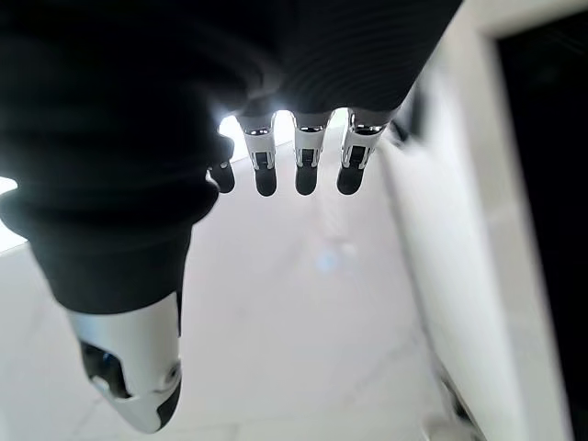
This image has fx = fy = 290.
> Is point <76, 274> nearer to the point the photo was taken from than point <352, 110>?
Yes.
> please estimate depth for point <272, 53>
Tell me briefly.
Looks like 6.8 centimeters.
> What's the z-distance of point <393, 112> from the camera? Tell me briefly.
Looks like 11.5 centimeters.
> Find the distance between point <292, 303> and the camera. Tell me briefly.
It's roughly 72.4 centimeters from the lens.
